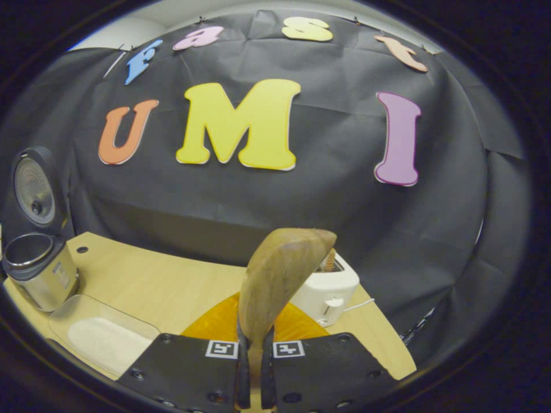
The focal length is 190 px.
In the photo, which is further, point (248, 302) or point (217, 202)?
point (217, 202)

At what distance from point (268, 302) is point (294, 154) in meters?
0.449

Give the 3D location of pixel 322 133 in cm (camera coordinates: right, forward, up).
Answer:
(12.8, 45.3, 21.7)

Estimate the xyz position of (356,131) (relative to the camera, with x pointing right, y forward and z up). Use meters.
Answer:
(0.216, 0.433, 0.225)

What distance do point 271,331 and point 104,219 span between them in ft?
2.996

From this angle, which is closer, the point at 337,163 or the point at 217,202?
the point at 337,163

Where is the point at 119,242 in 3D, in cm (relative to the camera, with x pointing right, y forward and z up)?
(-64.8, 57.6, -15.8)

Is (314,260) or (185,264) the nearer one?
(314,260)

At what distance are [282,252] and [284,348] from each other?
0.050 metres

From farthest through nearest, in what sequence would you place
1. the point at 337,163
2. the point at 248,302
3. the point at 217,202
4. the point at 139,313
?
the point at 217,202 → the point at 337,163 → the point at 139,313 → the point at 248,302

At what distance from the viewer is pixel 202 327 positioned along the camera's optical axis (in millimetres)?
76

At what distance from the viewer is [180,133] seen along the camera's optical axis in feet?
1.651

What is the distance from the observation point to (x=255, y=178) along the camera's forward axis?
0.500 m

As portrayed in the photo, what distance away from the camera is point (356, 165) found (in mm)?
451

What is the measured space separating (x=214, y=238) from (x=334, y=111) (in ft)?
1.813

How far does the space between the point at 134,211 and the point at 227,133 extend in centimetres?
46.2

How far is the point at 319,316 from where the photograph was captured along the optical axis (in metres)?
0.307

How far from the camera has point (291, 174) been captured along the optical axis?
0.486 meters

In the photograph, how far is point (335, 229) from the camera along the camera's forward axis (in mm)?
519

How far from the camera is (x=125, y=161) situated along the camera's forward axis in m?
0.522

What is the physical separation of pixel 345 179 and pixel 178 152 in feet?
1.612

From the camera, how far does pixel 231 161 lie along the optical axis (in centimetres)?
50.1

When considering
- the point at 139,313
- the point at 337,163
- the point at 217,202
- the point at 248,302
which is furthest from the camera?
the point at 217,202
